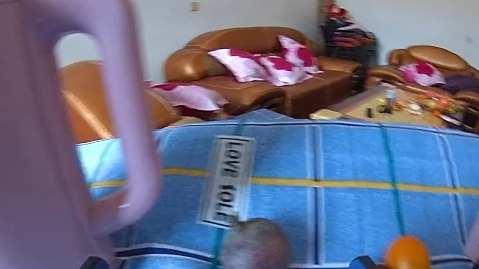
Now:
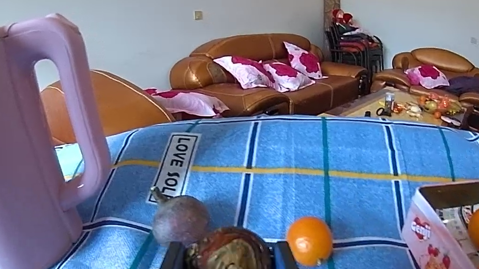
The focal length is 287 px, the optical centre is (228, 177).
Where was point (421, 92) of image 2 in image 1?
[417, 89]
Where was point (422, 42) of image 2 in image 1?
[416, 40]
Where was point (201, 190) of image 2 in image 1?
[264, 207]
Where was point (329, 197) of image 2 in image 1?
[401, 213]
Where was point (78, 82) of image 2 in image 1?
[129, 63]
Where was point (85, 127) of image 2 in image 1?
[137, 128]
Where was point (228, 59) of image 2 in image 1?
[225, 51]
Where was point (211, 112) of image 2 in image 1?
[214, 107]
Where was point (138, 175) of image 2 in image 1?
[183, 188]
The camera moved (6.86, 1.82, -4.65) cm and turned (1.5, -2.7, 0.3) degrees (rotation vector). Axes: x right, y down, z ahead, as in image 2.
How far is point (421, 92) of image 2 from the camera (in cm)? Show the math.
In image 1: (417, 89)
Lens distortion: too large to triangulate
Depth ≈ 237.3 cm
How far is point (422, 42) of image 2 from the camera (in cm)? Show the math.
In image 1: (416, 40)
Lens distortion: too large to triangulate
Depth ≈ 292.5 cm
